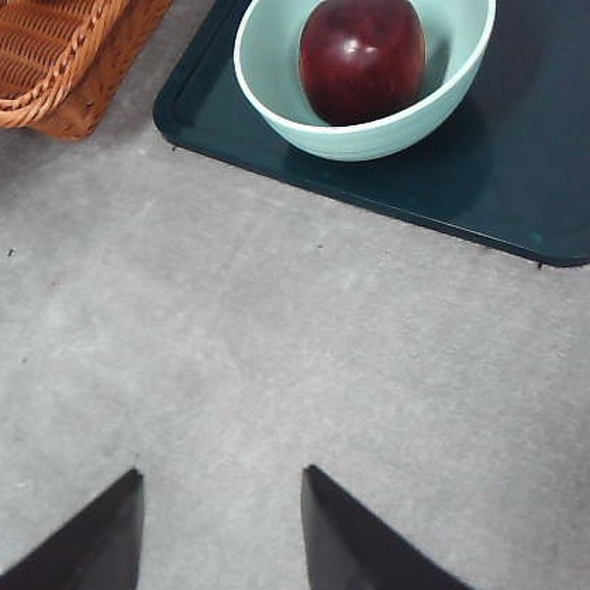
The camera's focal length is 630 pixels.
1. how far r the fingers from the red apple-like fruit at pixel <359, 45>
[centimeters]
Estimated at 24.0 cm.
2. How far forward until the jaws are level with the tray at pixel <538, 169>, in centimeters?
About 20.5 cm along the axis.
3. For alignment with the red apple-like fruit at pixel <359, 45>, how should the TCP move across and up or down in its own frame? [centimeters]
Move the gripper 6.3 cm to the right and 9.0 cm up.
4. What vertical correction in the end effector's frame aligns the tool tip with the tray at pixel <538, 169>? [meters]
The TCP, moving up or down in the tool frame to center on the tray at pixel <538, 169>, needs to go 0.036 m up.
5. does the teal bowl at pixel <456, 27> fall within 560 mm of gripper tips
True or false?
true
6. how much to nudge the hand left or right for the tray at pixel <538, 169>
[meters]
Looks like 0.150 m to the right.
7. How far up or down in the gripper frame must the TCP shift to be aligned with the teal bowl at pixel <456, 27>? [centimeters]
The gripper's vertical error to the teal bowl at pixel <456, 27>, expressed in its own frame, is 10.0 cm up.
